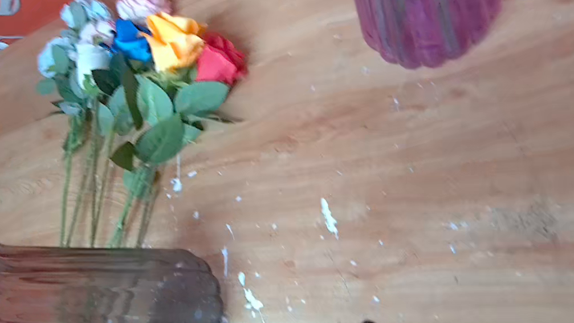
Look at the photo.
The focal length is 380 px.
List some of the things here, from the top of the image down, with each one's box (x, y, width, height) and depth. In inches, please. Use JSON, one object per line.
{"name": "yellow artificial rose", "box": [146, 13, 59, 58], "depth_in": 14.9}
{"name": "white artificial flower", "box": [80, 19, 35, 25], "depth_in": 20.6}
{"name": "blue artificial rose", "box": [113, 20, 39, 44], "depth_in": 18.4}
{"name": "red artificial rose", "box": [196, 33, 51, 54], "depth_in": 15.4}
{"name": "white artificial flower", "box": [74, 42, 37, 52], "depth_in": 18.6}

